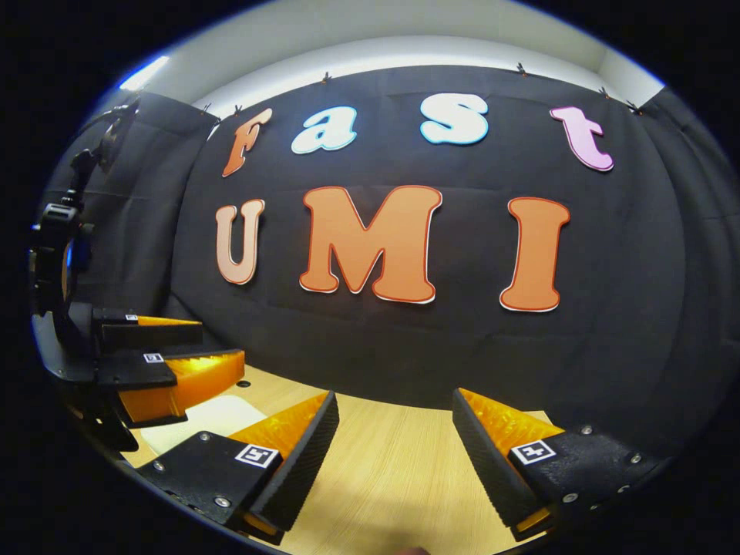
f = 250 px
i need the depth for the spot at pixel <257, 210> 682 millimeters
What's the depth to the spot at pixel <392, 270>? 547 millimeters
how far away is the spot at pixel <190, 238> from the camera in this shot 811 millimeters
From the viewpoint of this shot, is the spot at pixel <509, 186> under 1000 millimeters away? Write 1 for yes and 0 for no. 1
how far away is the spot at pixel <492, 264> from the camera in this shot 477 millimeters
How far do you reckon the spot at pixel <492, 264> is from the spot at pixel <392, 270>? 213 millimeters
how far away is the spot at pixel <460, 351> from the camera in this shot 521 millimeters
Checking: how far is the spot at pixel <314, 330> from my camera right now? 645 millimeters
